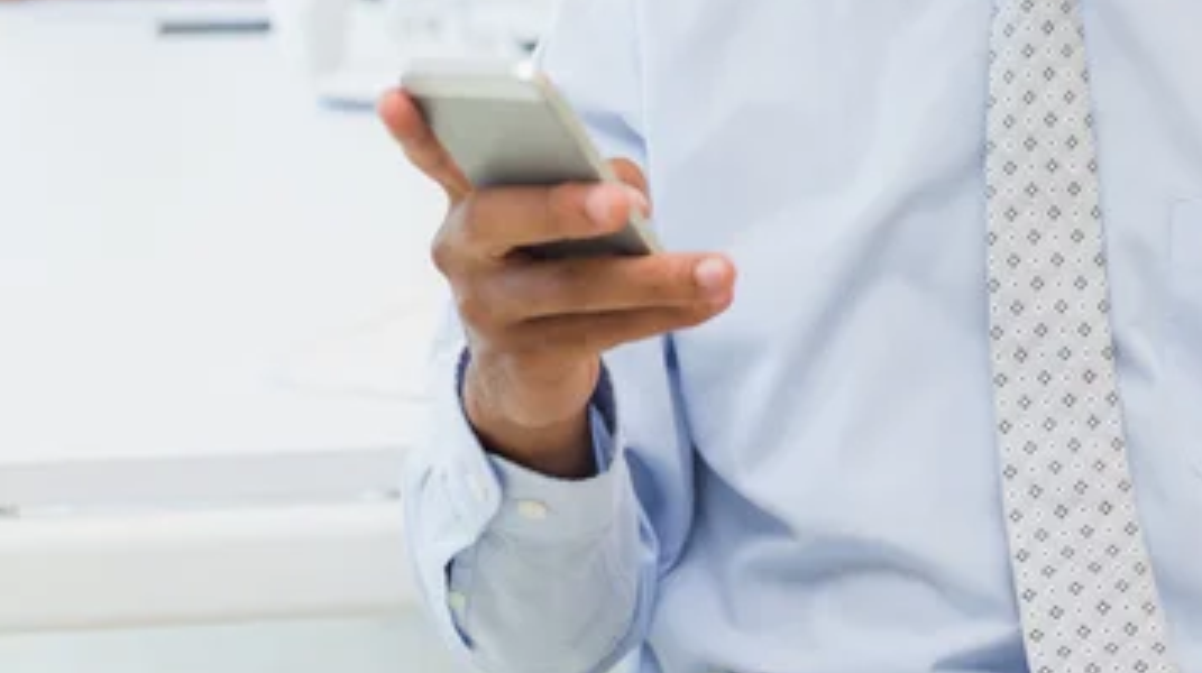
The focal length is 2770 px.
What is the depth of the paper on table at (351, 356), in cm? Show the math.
Opposite edges: (275, 370), (429, 369)
True span: about 7.6 cm
Span in pixels = sqrt((429 - 275)^2 + (370 - 369)^2) = 154 px
Distance = focal length * true span / span in pixels = 2770 * 7.6 / 154 = 136.7 cm
